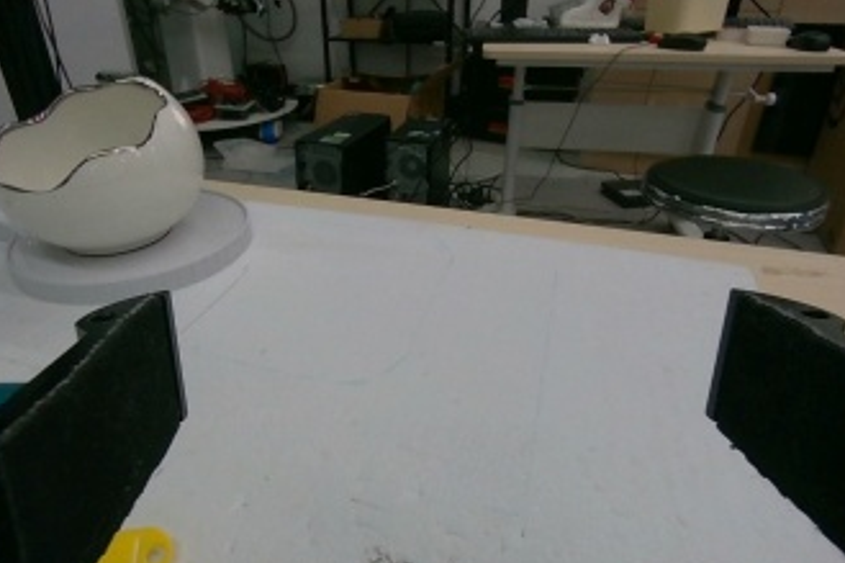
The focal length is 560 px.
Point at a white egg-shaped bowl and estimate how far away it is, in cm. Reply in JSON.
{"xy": [96, 165], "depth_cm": 32.2}
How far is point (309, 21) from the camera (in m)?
3.072
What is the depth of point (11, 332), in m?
0.323
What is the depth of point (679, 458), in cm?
23.5
